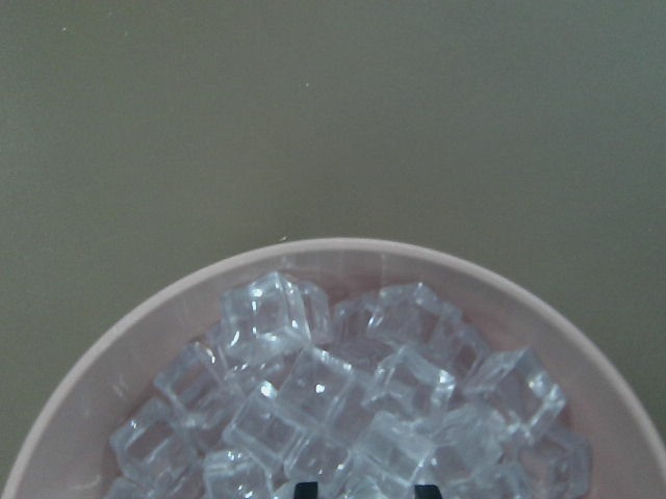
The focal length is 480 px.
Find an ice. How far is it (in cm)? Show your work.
Position in the image: (142, 437)
Edges: (128, 420), (179, 475)
Size in the image = √((179 − 128)² + (475 − 420)²) = 75 px
Real size ≈ 2.7 cm
Depth = focal length × real size ÷ size in the image = 480 × 2.7 ÷ 75 = 17.3 cm
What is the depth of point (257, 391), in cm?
17.3
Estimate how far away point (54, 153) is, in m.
0.245
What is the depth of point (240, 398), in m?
0.173
